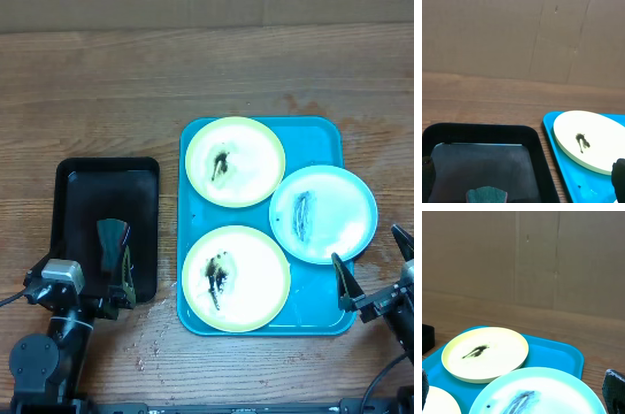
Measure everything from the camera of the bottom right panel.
left or right to line up w/ the blue plate @ x=532, y=394?

right

How far in front of the end effector tip, along its axis, is the blue plate @ x=532, y=394? (Unit: centimetres)

14.2 cm

